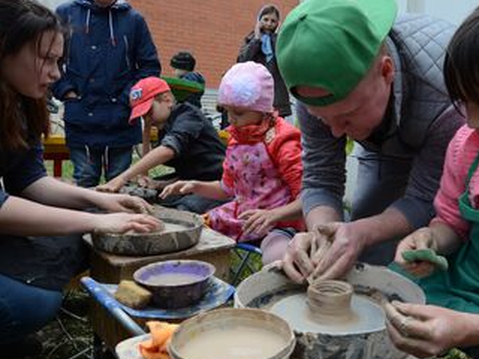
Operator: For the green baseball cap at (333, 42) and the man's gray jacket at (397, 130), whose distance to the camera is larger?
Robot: man's gray jacket
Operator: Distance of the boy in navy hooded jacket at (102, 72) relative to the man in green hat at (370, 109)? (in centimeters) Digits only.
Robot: 173
